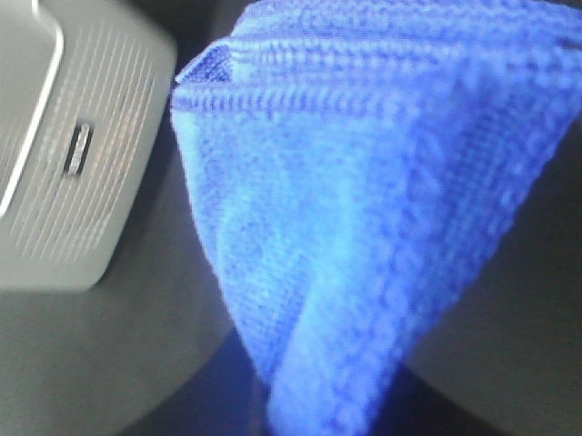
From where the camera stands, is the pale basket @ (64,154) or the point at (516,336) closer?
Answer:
the point at (516,336)
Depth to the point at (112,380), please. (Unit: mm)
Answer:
575 mm
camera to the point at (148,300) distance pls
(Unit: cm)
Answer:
57 cm
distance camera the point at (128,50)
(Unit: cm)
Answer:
57 cm
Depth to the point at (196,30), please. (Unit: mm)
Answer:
602 mm
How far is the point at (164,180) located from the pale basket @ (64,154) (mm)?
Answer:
119 mm
